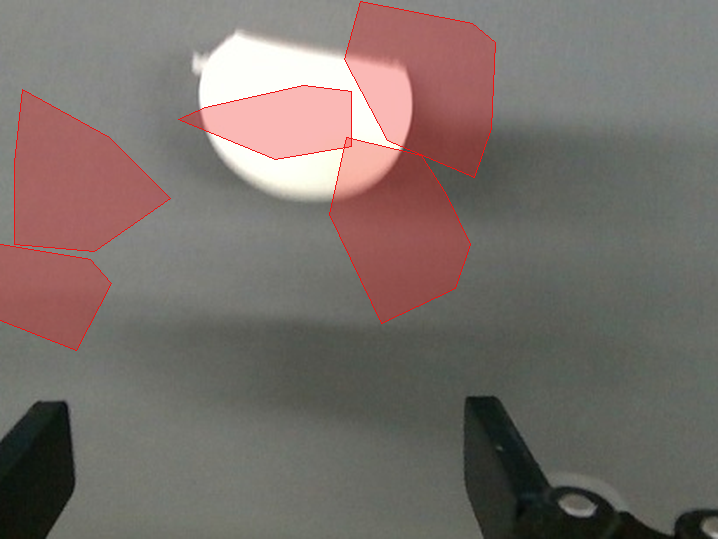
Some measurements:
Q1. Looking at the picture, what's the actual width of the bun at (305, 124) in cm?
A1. 6.3

